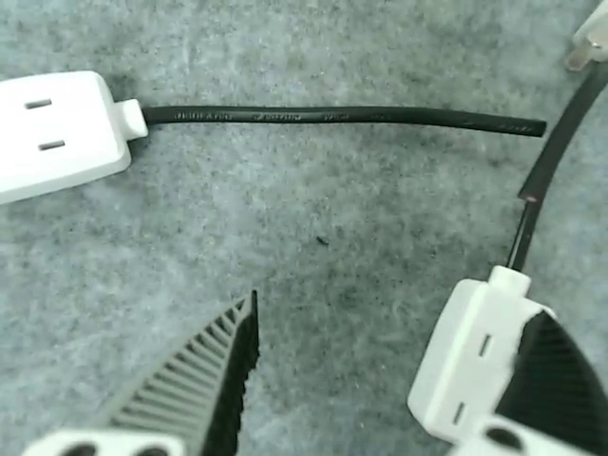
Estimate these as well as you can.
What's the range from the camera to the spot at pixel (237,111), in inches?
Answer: 5.7 in
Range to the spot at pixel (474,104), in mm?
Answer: 155 mm
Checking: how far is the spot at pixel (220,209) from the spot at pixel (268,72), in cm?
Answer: 5.0 cm
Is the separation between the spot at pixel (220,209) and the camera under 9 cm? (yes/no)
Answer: No
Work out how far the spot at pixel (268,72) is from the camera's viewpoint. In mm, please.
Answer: 148 mm
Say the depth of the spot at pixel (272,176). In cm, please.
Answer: 14.7 cm
